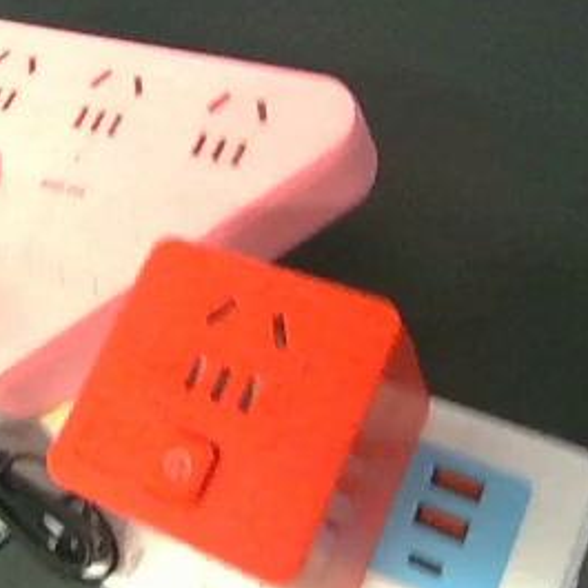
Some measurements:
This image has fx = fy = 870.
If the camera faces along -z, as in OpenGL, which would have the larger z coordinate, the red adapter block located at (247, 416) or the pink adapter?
the red adapter block
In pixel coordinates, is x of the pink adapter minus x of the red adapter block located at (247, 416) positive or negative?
negative
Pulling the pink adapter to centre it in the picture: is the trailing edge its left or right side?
left
